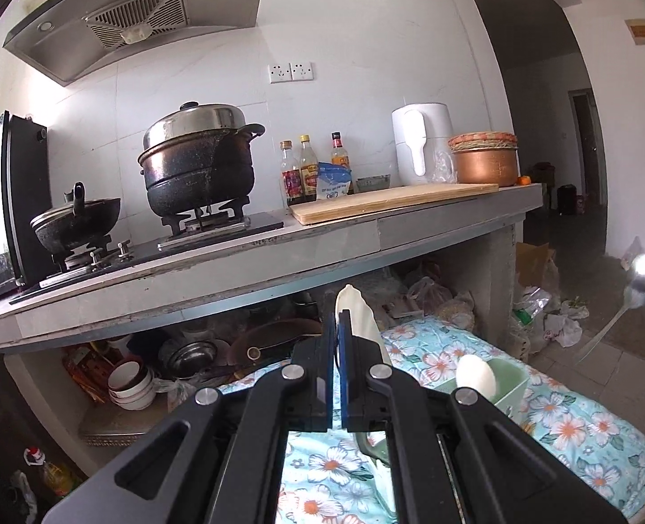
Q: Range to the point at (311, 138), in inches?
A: about 37.8 inches
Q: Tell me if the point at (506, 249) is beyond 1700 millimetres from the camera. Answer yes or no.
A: no
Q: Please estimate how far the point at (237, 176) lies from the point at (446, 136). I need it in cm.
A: about 71.7 centimetres
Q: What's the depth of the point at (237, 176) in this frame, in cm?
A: about 56.4 centimetres
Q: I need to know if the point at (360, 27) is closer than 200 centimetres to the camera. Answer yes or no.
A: yes
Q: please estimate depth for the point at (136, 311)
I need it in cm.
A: about 38.1 centimetres
